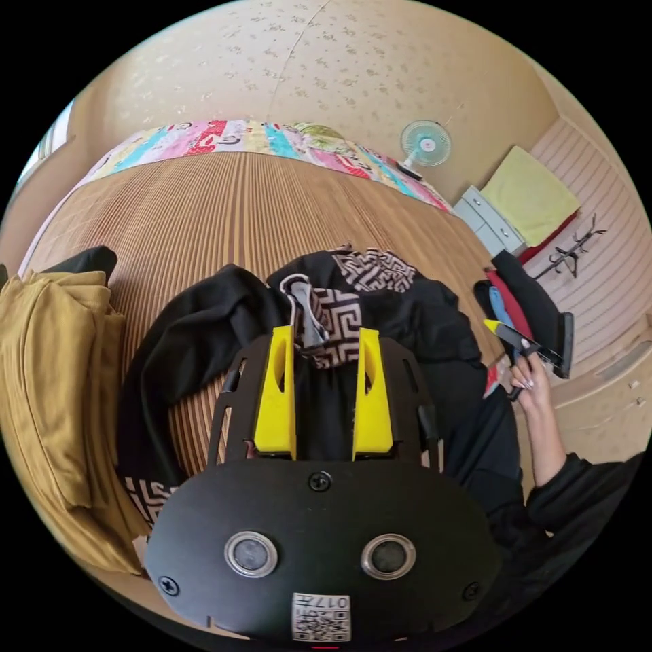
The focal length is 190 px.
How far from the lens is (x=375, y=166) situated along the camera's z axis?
86.1 centimetres

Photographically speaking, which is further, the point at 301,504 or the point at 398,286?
the point at 398,286

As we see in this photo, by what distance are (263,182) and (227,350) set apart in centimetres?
50.1

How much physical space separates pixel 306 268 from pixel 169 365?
22.8 centimetres

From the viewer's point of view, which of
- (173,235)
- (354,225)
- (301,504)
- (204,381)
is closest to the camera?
(301,504)

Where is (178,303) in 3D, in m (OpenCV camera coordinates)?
(-0.182, -0.037, 0.189)

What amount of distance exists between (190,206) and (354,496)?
52.4 cm

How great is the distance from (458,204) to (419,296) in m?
2.14

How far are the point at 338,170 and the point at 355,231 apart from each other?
1.583ft

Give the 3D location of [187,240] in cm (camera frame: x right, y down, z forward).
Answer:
(-25.6, -16.8, 26.6)

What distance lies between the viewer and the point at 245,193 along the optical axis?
0.38 metres

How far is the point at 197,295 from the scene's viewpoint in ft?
0.65

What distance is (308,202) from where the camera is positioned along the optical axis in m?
0.44

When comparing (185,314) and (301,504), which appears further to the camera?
(185,314)

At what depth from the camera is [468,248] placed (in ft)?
2.49

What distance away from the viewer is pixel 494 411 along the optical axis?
15.54 inches

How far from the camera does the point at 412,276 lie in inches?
15.75

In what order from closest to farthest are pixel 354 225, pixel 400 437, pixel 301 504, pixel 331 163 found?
pixel 301 504 → pixel 400 437 → pixel 354 225 → pixel 331 163

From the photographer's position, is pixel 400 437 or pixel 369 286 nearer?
pixel 400 437

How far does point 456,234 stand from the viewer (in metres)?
0.78

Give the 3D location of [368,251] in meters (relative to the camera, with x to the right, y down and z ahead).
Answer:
(0.084, -0.175, 0.382)

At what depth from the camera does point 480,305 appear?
54.9cm

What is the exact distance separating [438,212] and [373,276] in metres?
0.92
